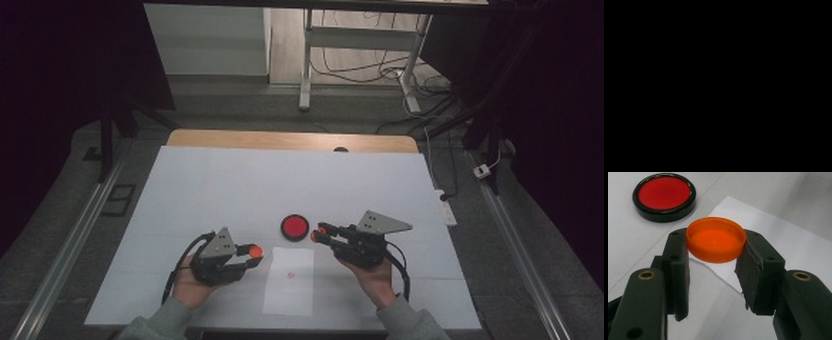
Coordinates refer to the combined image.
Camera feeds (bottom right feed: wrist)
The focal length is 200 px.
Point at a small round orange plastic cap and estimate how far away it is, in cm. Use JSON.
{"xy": [716, 239], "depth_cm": 8.4}
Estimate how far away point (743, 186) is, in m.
0.244
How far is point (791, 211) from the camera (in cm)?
22.2
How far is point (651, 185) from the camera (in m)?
0.223
